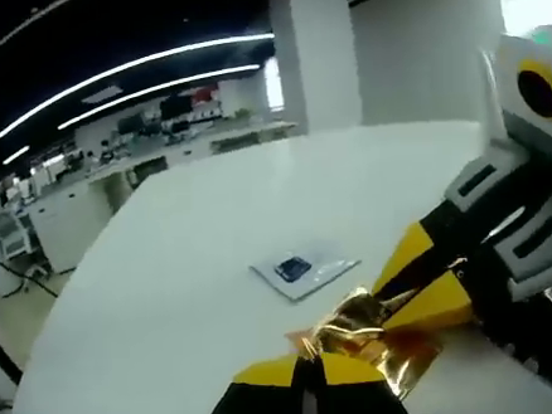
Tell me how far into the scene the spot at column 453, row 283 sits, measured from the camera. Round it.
Approximately 4 in.
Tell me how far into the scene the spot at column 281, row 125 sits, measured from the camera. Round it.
Approximately 102 in.
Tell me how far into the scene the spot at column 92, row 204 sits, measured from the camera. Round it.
Approximately 77 in.
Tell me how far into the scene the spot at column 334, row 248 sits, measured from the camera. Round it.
Approximately 8 in.
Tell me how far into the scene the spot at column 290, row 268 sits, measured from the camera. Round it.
Approximately 8 in.
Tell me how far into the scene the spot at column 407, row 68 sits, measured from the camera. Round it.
Approximately 101 in.
